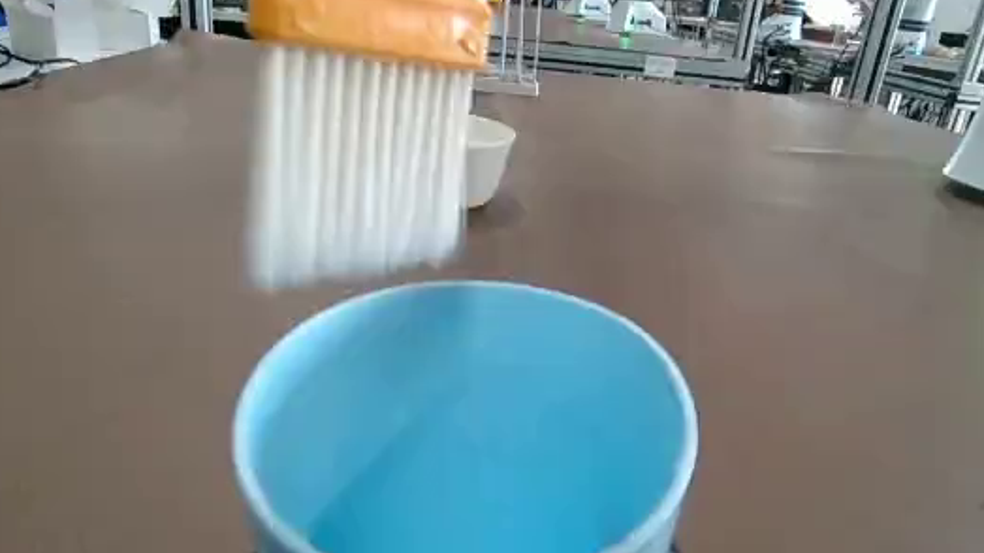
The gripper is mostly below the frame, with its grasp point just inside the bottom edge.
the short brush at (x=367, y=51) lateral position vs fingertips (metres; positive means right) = -0.017
